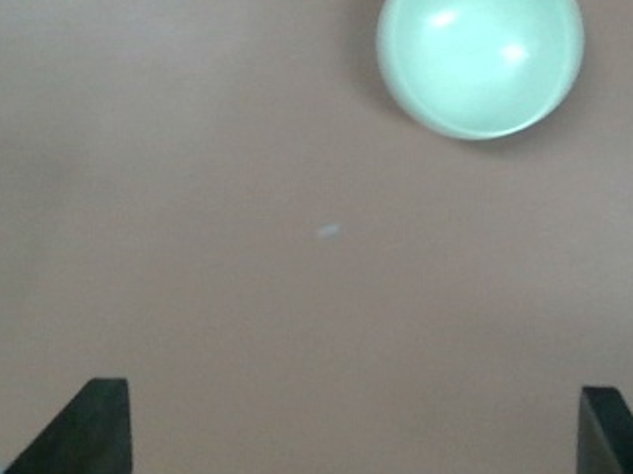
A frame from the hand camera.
How far forward of the tool tip is the pale green bowl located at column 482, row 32, along the tool axis?
Answer:
41.2 cm.
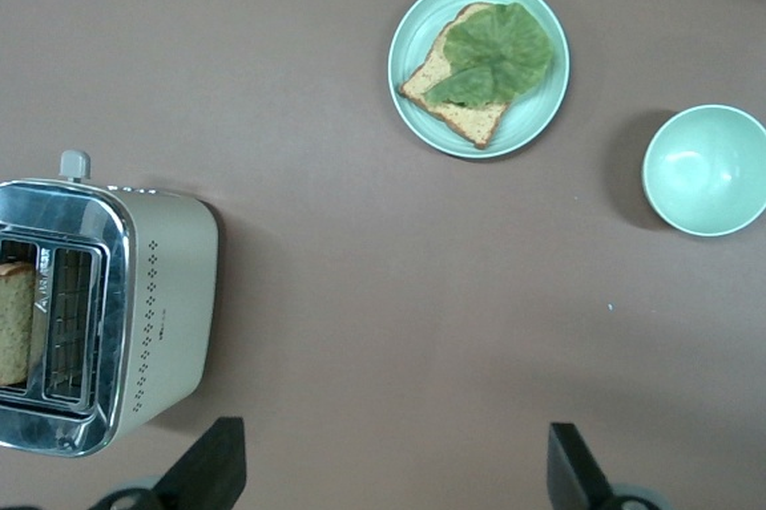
How far forward of the tool tip is the toaster, along the tool axis?
Answer:
29.3 cm.
